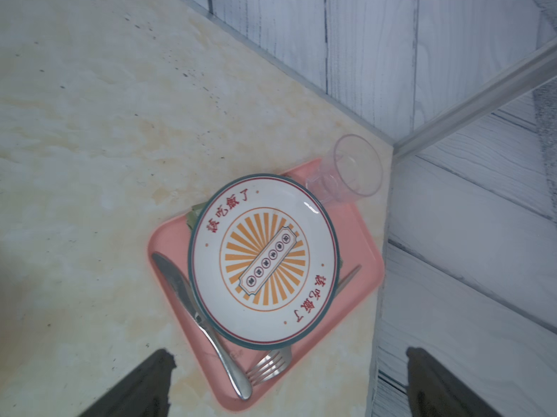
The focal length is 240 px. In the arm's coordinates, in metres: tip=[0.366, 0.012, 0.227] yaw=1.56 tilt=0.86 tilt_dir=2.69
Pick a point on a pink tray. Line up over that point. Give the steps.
Pink tray: pixel (168, 241)
Where the gripper would land: (214, 314)
Offset right in the picture: about -0.055 m
Offset up in the picture: about 0.073 m
Picture right, in the arm's axes = (cos(yaw), sin(yaw)) = (cos(1.56), sin(1.56)) = (0.011, 1.000)
Picture up, in the arm's axes = (-sin(yaw), cos(yaw)) = (-1.000, 0.011)
Move = offset right * picture right + offset up * picture up = -0.055 * (0.011, 1.000) + 0.073 * (-1.000, 0.011) = (-0.074, -0.054) m
New position = tip + move = (0.366, 0.012) + (-0.074, -0.054) = (0.292, -0.042) m
Length of the move = sqrt((-0.074)^2 + (-0.054)^2) = 0.092 m
Lined up to begin with (within 0.02 m)? 0.092 >= 0.02, so no
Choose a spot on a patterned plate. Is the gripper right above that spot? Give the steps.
Patterned plate: pixel (264, 246)
Where the gripper would land: (214, 314)
Offset right in the picture: about 0.057 m
Offset up in the picture: about 0.075 m
Picture right, in the arm's axes = (cos(yaw), sin(yaw)) = (cos(1.56), sin(1.56)) = (0.011, 1.000)
Picture up, in the arm's axes = (-sin(yaw), cos(yaw)) = (-1.000, 0.011)
Move = offset right * picture right + offset up * picture up = 0.057 * (0.011, 1.000) + 0.075 * (-1.000, 0.011) = (-0.074, 0.058) m
New position = tip + move = (0.366, 0.012) + (-0.074, 0.058) = (0.292, 0.070) m
Length of the move = sqrt((-0.074)^2 + 0.058^2) = 0.094 m
Lined up (within 0.02 m)? 0.094 >= 0.02, so no
